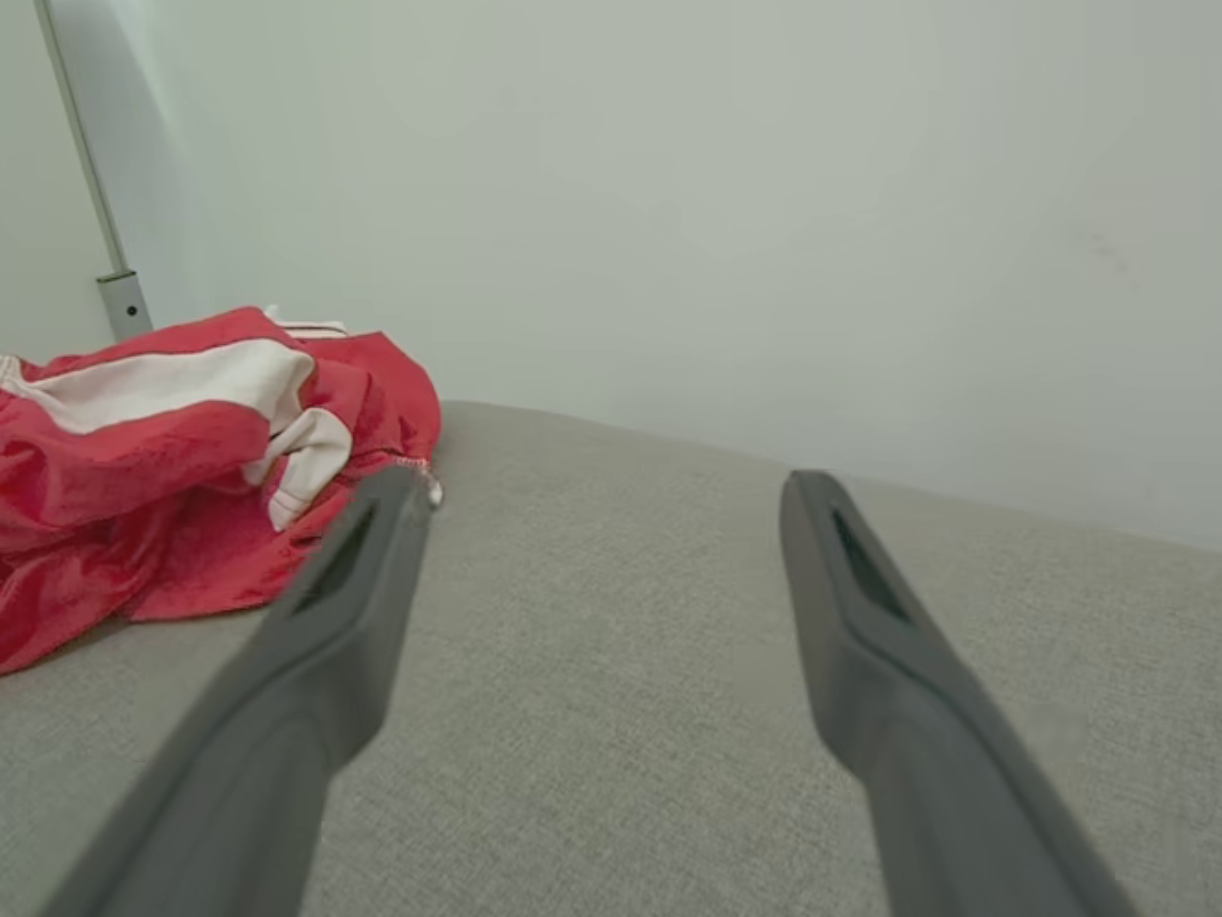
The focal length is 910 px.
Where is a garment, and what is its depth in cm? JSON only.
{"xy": [146, 476], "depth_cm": 35.1}
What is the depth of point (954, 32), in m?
0.519
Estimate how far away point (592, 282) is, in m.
0.757
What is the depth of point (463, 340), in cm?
87.8
